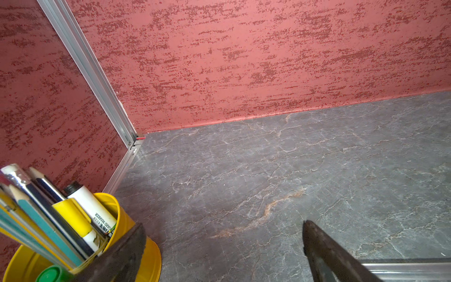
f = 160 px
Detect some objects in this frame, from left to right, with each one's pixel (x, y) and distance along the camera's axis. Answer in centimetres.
1. pencil: [46, 185]; 15.8 cm
2. yellow highlighter: [69, 209]; 15.8 cm

